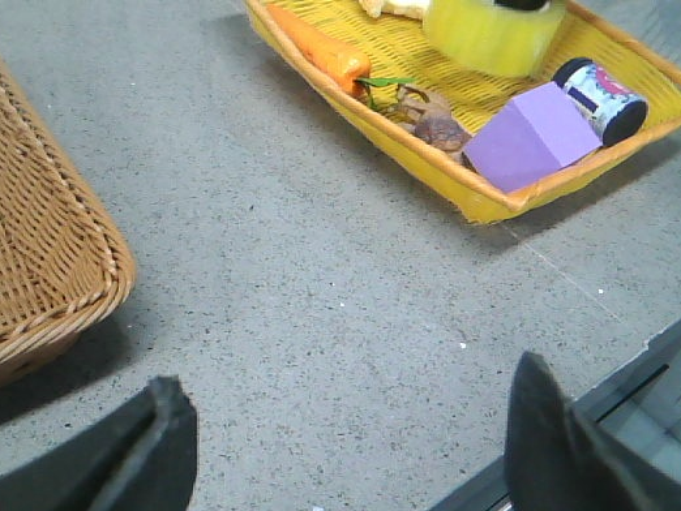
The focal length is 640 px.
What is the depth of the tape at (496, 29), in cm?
54.8
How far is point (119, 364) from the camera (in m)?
0.35
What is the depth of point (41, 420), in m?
0.33
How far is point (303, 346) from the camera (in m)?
0.38
